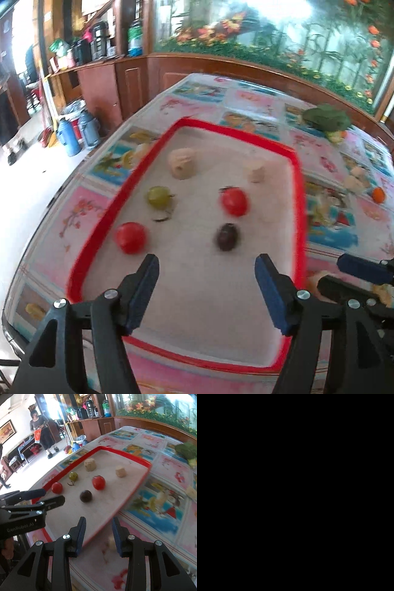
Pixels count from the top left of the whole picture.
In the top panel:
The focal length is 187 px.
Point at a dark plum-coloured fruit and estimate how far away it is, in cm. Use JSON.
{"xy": [227, 236], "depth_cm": 17.2}
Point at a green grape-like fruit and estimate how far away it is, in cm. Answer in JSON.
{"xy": [158, 197], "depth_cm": 19.2}
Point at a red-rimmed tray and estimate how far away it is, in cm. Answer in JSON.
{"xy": [298, 182], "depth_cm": 22.5}
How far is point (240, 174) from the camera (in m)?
0.25
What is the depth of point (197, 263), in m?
0.17
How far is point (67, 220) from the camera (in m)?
0.18
